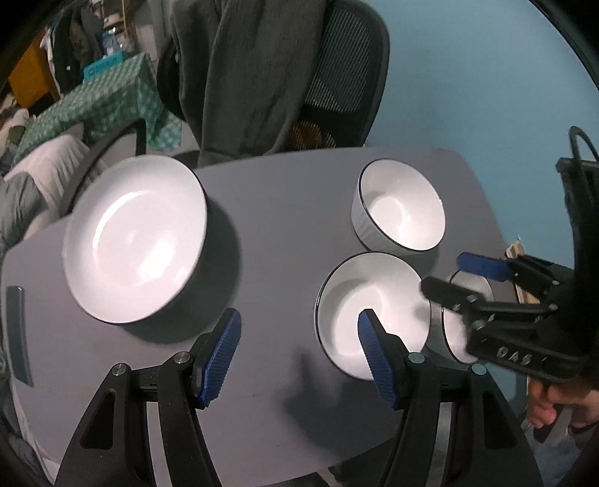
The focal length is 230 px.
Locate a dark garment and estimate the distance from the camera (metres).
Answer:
(261,74), 0.280 metres

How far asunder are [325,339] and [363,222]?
0.366 ft

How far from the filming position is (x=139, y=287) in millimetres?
174

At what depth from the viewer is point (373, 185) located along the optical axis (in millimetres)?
237

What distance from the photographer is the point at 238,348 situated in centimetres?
18.8

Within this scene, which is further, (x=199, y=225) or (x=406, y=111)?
(x=406, y=111)

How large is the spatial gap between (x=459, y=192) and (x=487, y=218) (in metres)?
0.083

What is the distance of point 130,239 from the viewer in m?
0.184

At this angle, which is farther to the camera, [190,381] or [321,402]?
[321,402]

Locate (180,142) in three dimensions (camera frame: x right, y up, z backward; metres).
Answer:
(-0.595, 0.559, -0.965)

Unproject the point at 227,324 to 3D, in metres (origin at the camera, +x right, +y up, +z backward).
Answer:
(-0.030, -0.031, -0.093)

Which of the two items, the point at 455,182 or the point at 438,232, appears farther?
the point at 455,182

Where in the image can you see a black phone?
[17,333]

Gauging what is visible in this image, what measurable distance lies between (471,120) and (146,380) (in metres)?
0.519

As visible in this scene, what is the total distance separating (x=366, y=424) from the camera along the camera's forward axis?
0.590ft

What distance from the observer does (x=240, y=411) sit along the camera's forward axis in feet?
0.553

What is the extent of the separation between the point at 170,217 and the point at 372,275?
19.4 cm

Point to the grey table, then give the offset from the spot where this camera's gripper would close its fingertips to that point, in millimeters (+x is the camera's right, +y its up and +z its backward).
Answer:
[273, 210], offset (-25, 78, -102)

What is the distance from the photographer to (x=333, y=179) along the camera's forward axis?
0.258 meters

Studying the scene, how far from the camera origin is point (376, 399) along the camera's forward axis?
19.0 cm
